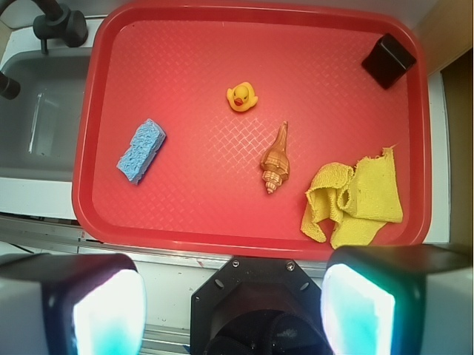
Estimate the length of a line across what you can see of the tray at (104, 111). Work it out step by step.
Physical size: about 42.0 cm
Opposite edges: (81, 118), (429, 141)
Apparent size = sqrt((429 - 81)^2 + (141 - 118)^2) = 349 px
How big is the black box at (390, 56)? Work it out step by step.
Physical size: about 4.7 cm
Opposite edges: (372, 76), (402, 45)
Apparent size = sqrt((402 - 372)^2 + (76 - 45)^2) = 43 px
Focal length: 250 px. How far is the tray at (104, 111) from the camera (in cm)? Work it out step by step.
Depth = focal length * physical size / apparent size = 250 * 42.0 / 349 = 30.1 cm
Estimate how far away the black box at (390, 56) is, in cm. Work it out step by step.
Depth = focal length * physical size / apparent size = 250 * 4.7 / 43 = 27.3 cm
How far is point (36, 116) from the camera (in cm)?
31.5
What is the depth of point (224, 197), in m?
0.290
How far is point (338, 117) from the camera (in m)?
0.294
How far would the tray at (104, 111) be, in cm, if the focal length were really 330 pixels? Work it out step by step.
Depth = focal length * physical size / apparent size = 330 * 42.0 / 349 = 39.7 cm
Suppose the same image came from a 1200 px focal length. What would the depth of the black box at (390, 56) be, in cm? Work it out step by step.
Depth = focal length * physical size / apparent size = 1200 * 4.7 / 43 = 131.2 cm
